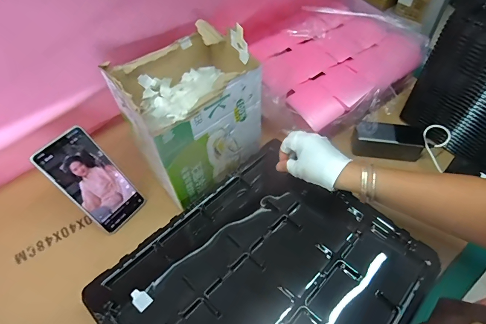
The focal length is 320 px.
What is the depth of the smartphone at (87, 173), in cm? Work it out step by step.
Edge pixels: (52, 141), (129, 218)
Real span across the line of sight ≈ 17.0 cm
Span in the image = √((129 - 52)² + (218 - 141)²) = 109 px
Distance from the camera = focal length · real span / span in the image = 320 · 17.0 / 109 = 49.9 cm
